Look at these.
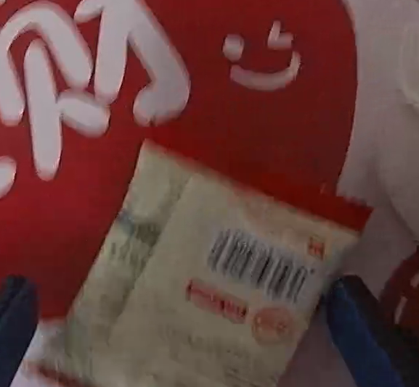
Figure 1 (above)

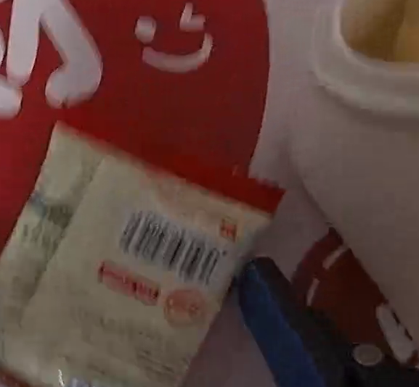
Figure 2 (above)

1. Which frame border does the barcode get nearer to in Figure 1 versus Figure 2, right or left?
right
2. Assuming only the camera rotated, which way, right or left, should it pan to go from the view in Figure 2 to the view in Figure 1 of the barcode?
left
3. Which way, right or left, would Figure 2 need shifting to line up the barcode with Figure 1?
right
